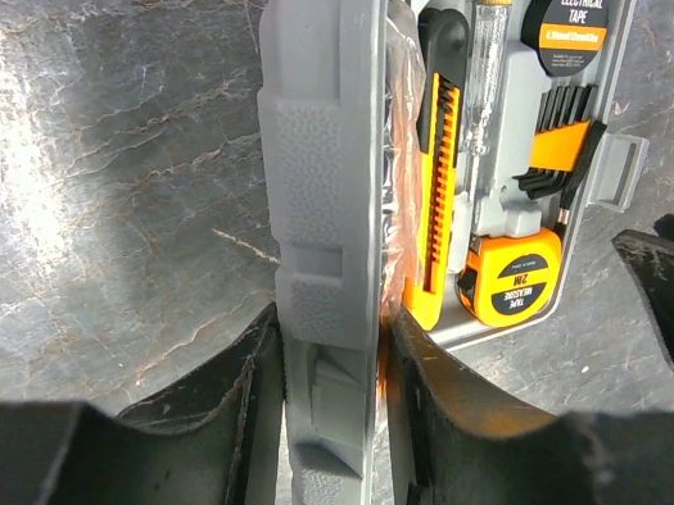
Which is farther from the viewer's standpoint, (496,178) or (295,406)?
(496,178)

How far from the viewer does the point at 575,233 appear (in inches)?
11.71

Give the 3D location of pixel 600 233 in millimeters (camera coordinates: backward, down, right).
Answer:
(-339, -13, 180)

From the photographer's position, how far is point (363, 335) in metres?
0.117

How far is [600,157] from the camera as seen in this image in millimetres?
277

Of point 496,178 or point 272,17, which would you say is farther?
point 496,178

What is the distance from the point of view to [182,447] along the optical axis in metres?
0.047

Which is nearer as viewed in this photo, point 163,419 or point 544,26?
point 163,419

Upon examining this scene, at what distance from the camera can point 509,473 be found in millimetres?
47

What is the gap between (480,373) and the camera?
35.7 centimetres

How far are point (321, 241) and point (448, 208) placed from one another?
0.472 feet

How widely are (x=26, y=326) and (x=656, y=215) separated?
1.288 ft

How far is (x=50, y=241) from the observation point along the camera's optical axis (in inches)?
7.81

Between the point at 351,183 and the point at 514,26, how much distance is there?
6.71 inches

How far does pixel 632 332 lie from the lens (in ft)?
1.381

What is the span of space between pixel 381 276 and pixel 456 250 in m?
0.158

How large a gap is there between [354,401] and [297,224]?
0.161ft

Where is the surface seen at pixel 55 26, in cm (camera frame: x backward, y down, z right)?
(-16.7, -7.6, -9.4)

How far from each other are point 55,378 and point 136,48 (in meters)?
0.149

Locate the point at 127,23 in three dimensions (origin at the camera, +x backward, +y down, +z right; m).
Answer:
(-0.175, -0.080, -0.073)

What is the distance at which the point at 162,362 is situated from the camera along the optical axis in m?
0.246

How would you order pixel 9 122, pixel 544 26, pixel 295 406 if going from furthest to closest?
1. pixel 544 26
2. pixel 9 122
3. pixel 295 406

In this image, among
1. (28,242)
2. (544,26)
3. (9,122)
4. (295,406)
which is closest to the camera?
(295,406)
